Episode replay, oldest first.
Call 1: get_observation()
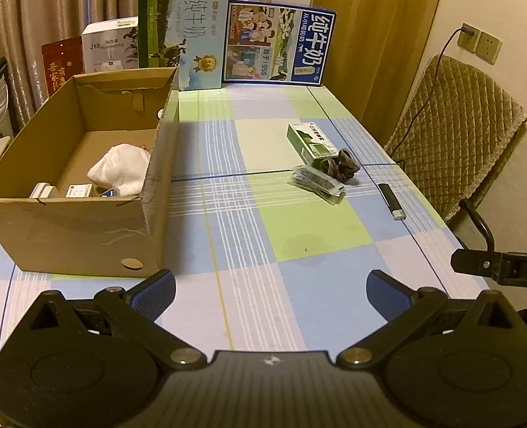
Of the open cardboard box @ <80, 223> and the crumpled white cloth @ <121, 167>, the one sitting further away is the crumpled white cloth.
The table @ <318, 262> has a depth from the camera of 37.2 cm.
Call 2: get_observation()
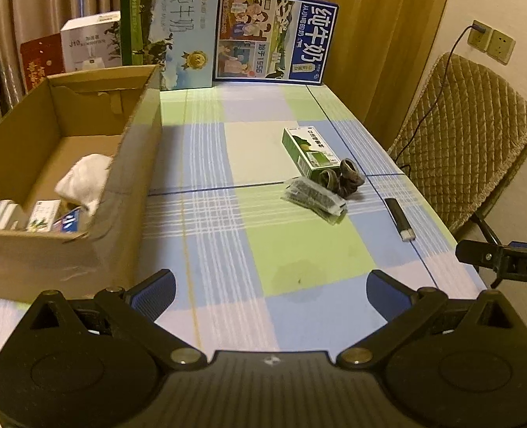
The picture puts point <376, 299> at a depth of 12.3 cm.
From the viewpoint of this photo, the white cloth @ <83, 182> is 31.9 cm away.
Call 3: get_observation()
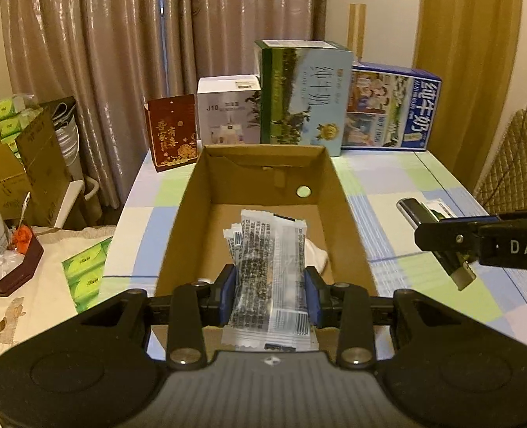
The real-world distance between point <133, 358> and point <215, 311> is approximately 4.8 cm.
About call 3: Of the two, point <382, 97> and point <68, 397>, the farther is point <382, 97>.
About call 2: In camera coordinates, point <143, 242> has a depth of 33.5 cm.
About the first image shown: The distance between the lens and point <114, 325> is 7.3 cm.
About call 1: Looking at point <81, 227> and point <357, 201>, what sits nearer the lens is point <81, 227>.
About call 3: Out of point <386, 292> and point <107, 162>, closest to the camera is point <386, 292>.
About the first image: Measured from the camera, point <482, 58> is 64.1 cm away.
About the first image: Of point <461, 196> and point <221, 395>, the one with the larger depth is point <461, 196>.
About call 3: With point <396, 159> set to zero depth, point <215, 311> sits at -61.4 cm.
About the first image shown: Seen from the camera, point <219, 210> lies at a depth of 41.7 cm.
